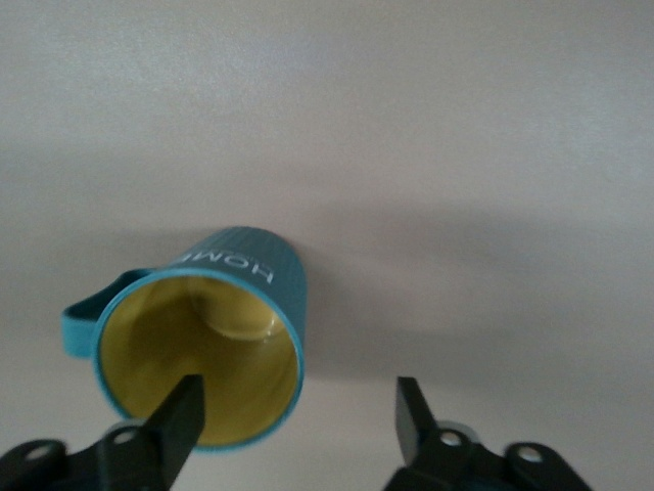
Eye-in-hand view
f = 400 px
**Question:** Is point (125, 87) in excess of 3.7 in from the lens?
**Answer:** yes

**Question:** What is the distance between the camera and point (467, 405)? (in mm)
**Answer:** 273

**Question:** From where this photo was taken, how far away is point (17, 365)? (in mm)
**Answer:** 259

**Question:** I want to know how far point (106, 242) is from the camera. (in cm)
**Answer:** 24.0

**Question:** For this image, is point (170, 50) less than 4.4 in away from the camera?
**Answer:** no

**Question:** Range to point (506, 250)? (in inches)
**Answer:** 9.7

